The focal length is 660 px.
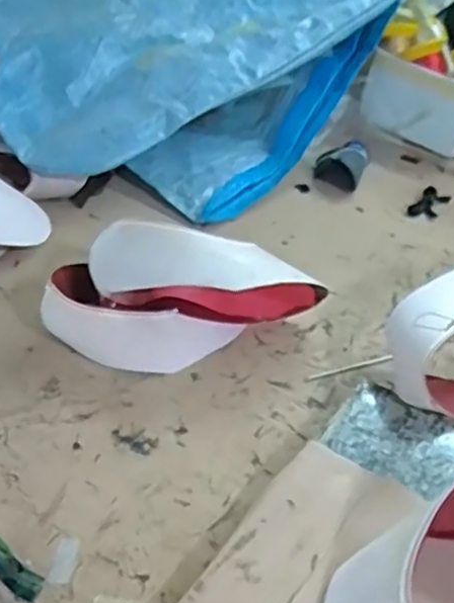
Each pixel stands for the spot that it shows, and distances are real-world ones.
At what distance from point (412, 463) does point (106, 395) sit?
0.834ft

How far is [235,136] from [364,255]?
25.4 centimetres

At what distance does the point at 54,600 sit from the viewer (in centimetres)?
42.2

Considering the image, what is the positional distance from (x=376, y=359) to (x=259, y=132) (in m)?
0.39

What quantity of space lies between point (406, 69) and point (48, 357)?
56.9 centimetres

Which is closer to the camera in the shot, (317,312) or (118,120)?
(317,312)

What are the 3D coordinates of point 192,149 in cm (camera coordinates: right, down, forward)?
(-4.3, -18.8, 81.8)

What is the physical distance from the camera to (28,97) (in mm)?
773

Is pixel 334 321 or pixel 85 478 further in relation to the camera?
pixel 334 321

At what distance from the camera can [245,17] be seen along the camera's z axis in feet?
2.76

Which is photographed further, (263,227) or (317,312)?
(263,227)

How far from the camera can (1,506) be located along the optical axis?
473 millimetres

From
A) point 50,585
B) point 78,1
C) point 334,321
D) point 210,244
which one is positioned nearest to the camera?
point 50,585

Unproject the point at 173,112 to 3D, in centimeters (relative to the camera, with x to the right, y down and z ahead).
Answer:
(-6.0, -21.1, 74.2)

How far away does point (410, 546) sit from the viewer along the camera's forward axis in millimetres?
400

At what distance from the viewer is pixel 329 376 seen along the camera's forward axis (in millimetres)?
587

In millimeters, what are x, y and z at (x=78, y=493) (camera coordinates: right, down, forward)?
(-110, 142, 484)

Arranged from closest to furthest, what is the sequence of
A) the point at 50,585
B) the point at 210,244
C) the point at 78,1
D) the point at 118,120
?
the point at 50,585 → the point at 210,244 → the point at 118,120 → the point at 78,1

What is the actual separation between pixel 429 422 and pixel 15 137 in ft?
1.76

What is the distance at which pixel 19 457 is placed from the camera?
505 mm

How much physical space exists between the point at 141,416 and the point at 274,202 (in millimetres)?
345

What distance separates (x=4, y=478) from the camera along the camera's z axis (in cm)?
48.9

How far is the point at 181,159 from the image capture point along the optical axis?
0.80 m
